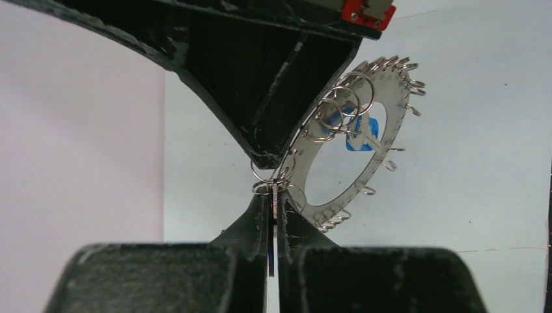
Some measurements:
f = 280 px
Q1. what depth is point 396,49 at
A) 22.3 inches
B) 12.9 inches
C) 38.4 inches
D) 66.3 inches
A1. B) 12.9 inches

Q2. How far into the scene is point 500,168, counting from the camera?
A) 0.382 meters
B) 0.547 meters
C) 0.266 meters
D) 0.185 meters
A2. C) 0.266 meters

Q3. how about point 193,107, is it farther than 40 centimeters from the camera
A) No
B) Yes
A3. B) Yes

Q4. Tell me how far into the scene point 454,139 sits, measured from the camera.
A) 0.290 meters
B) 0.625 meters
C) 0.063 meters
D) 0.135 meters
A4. A) 0.290 meters

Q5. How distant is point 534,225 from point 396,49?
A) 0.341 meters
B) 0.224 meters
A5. B) 0.224 meters

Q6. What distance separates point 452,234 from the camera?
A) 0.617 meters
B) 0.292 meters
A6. B) 0.292 meters

